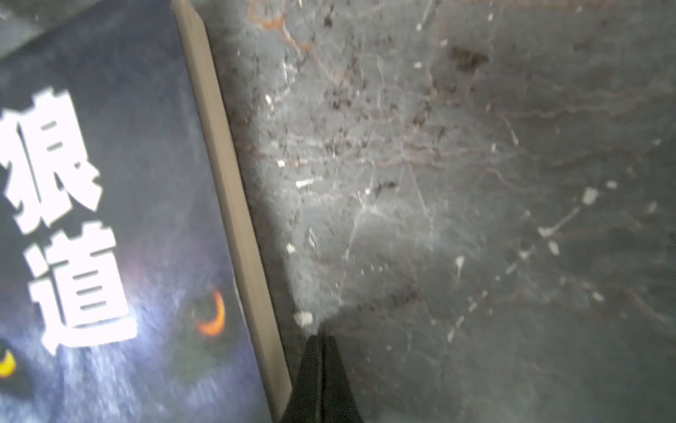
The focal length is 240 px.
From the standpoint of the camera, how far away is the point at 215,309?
84 mm

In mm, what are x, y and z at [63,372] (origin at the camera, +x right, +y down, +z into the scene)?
(-106, 61, 96)

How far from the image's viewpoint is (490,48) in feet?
0.290

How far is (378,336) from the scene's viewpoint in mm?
95

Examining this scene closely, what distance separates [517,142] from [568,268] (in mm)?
47

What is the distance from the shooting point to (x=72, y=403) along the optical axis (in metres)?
0.096

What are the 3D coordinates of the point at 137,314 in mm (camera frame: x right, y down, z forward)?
(-70, 36, 89)

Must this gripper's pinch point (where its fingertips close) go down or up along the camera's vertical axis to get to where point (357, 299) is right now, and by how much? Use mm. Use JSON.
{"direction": "up", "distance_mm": 17}

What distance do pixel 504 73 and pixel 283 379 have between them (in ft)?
0.453

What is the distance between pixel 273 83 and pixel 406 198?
71 millimetres

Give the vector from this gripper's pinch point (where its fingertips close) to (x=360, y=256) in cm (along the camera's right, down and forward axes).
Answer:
(1.3, -3.4, 0.1)

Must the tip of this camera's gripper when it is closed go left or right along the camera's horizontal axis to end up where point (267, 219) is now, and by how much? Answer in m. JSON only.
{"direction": "left", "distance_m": 0.025}

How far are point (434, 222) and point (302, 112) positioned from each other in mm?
67

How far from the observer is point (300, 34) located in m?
0.097

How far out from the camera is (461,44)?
9.0 cm

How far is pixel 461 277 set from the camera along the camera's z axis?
91mm

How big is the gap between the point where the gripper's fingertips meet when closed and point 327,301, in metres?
0.017

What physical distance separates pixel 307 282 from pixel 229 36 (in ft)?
0.338

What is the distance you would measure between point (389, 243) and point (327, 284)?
3.0 centimetres

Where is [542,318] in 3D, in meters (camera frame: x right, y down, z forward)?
(0.081, 0.037, 0.088)

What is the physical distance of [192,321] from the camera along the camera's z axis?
0.085 meters

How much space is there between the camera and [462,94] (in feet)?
0.295
